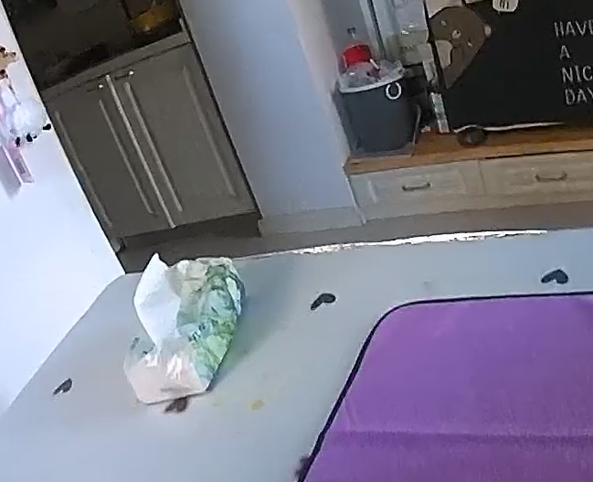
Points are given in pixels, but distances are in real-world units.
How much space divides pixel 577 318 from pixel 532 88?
5.902 feet

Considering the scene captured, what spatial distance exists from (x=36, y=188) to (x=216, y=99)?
4.301ft

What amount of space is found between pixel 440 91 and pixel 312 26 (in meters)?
0.529

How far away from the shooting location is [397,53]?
2.719m

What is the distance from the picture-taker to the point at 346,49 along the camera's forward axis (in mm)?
2565

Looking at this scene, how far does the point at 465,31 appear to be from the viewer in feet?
7.243

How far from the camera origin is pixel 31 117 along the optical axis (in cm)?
141.8

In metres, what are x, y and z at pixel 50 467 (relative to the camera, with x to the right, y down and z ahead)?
(-0.286, 0.234, 0.701)

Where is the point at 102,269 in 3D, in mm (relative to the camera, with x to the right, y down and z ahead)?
(-471, 51, 1607)

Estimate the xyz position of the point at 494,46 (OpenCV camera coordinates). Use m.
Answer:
(0.630, -0.679, 2.178)

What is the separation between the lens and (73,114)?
2.993 metres

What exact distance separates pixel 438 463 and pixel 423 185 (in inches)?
80.64

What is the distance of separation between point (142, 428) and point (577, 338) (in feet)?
1.486

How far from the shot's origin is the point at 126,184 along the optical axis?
3.109 meters

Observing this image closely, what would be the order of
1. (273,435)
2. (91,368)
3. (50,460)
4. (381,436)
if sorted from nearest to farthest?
(381,436)
(273,435)
(50,460)
(91,368)

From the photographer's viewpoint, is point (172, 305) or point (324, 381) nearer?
point (324, 381)

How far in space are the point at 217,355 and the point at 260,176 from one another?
2.081 meters

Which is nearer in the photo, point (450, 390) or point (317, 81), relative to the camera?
point (450, 390)

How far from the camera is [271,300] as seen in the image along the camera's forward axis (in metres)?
0.824

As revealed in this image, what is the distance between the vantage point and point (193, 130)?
2820mm

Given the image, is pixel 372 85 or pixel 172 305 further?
pixel 372 85

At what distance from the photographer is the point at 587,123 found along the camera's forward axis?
7.100ft

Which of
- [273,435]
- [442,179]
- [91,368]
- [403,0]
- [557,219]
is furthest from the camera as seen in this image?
[403,0]
